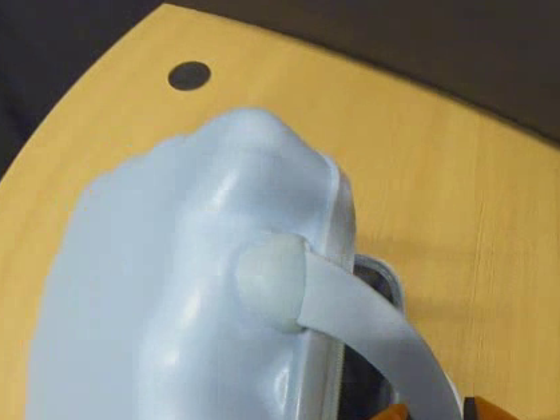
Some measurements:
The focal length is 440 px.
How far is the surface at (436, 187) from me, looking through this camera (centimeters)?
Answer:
roughly 47.5cm
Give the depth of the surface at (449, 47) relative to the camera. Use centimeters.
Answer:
roughly 45.8cm
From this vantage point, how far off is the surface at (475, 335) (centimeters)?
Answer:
roughly 38.5cm
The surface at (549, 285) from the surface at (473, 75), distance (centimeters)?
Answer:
roughly 31.9cm
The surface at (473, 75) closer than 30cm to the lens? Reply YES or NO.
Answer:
NO
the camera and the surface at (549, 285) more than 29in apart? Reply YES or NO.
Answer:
NO
